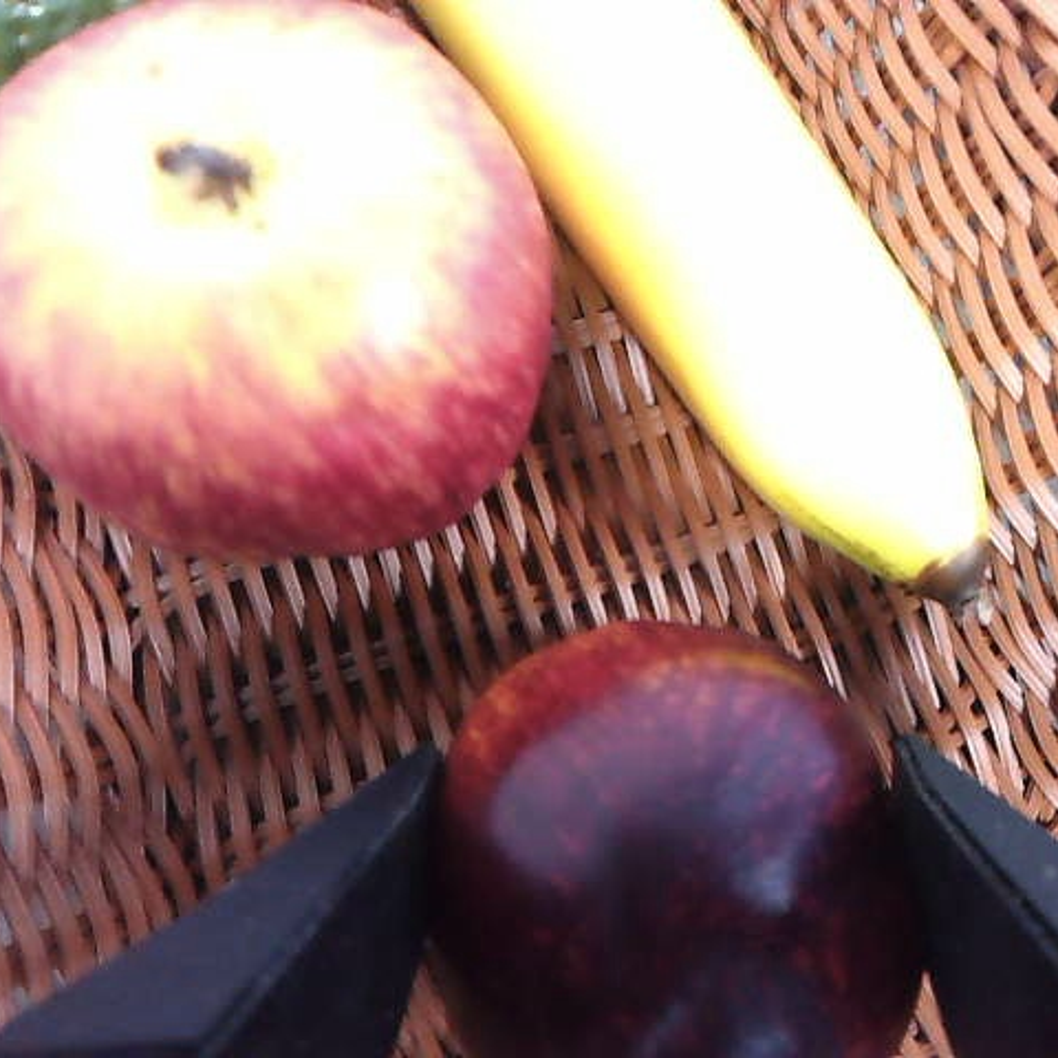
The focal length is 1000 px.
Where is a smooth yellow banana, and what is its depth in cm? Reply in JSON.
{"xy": [673, 159], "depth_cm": 14.1}
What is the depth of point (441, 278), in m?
0.113
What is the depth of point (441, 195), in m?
0.113
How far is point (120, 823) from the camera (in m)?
0.145
